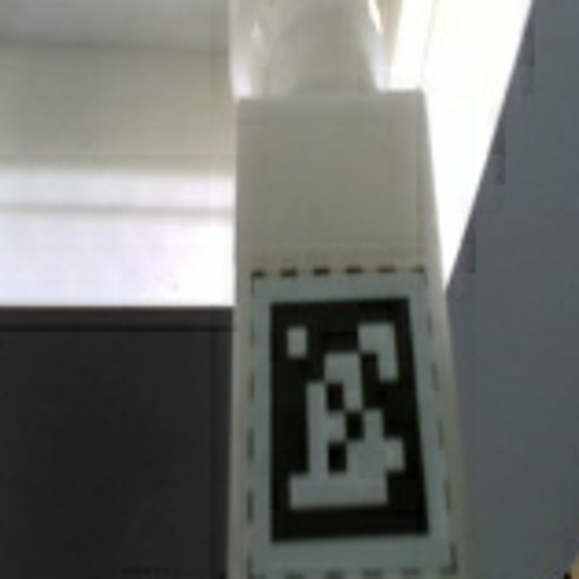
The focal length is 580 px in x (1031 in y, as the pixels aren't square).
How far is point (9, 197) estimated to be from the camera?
142mm

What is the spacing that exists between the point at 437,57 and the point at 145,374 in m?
0.138

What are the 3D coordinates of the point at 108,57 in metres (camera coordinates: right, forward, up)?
(-0.045, 0.149, 0.033)

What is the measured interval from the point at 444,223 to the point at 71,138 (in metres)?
0.094

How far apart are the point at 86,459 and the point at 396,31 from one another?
178mm

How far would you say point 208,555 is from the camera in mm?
297

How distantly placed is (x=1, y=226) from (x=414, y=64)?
10.1 centimetres

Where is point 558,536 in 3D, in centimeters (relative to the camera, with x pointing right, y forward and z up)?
(15.0, 31.9, -7.7)

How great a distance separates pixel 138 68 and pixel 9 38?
0.031 metres

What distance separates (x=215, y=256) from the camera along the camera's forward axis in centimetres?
15.3

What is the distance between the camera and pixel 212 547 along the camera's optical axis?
0.295 metres

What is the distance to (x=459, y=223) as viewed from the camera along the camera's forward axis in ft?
0.502

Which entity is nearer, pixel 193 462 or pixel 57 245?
pixel 57 245

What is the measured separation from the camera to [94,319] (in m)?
0.208

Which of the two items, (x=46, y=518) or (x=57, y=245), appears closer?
(x=57, y=245)

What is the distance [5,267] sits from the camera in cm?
15.0

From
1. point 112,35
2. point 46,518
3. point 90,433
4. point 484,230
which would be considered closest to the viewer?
point 112,35

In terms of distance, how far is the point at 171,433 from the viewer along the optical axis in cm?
24.3

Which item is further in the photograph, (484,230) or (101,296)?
(484,230)

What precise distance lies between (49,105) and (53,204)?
14 mm

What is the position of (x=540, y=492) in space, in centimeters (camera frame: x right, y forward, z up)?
(12.8, 29.2, -5.8)

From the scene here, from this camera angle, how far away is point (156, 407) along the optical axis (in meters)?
0.235

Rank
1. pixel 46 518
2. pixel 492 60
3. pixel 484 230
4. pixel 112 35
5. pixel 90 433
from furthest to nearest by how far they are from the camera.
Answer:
pixel 46 518 > pixel 90 433 > pixel 484 230 > pixel 112 35 > pixel 492 60
